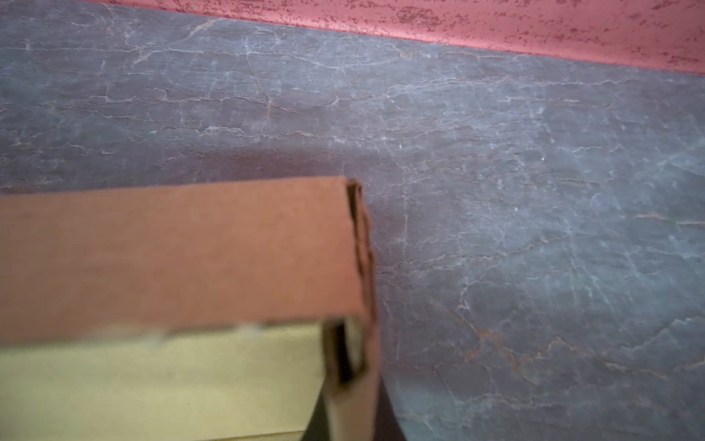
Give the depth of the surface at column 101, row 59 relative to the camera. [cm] 28.0 cm
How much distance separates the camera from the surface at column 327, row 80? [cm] 26.9 cm
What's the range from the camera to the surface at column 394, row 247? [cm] 19.6 cm
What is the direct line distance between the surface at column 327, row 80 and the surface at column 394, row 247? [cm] 18.7 cm
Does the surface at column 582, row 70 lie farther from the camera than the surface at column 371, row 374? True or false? True
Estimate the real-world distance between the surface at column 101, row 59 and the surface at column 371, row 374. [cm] 41.0 cm
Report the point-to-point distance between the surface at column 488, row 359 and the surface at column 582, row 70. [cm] 31.9 cm
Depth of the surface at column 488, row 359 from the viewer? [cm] 16.5 cm
